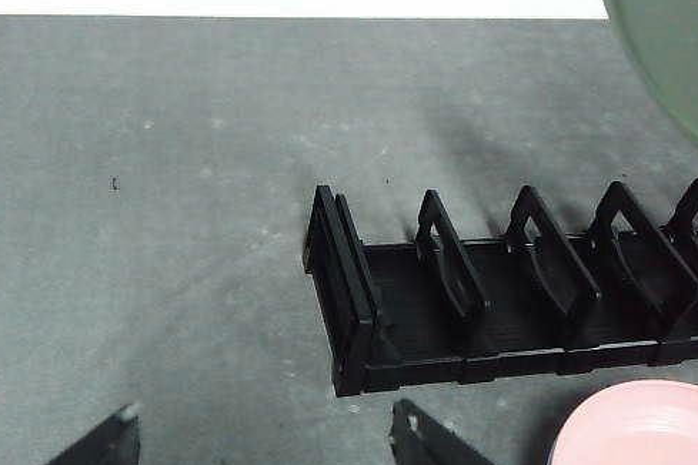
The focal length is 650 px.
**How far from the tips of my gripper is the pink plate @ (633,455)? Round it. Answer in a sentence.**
Measured at the fingertips, my distance to the pink plate @ (633,455) is 15 in.

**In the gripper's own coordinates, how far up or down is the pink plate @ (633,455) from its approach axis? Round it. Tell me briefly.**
Move 7 in down.

